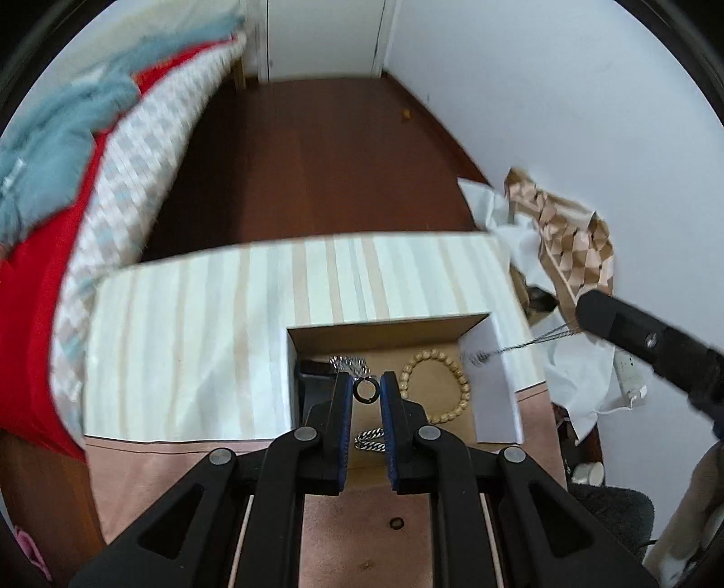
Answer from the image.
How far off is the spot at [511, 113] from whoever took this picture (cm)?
74.4 centimeters
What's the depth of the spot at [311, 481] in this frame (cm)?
6.6 centimeters
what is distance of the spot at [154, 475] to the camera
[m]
0.175 meters
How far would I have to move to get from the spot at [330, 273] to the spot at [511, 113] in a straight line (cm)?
101.2 centimeters
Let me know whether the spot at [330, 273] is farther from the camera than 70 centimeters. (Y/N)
N
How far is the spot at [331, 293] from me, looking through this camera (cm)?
29.4 centimeters
